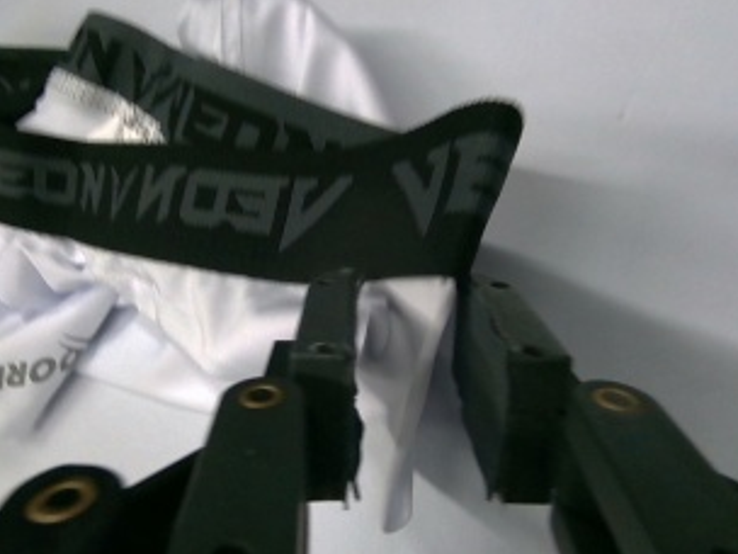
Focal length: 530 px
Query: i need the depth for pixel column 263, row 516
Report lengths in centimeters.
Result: I'd say 5.0 cm.
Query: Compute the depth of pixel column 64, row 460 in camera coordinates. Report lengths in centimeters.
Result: Its depth is about 19.7 cm.
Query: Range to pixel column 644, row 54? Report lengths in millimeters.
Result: Maybe 149 mm.
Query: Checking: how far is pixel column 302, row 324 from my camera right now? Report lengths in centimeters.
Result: That's 8.2 cm.
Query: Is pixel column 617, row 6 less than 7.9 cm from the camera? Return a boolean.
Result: false
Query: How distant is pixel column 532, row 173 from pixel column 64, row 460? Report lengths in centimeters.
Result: About 19.5 cm apart.
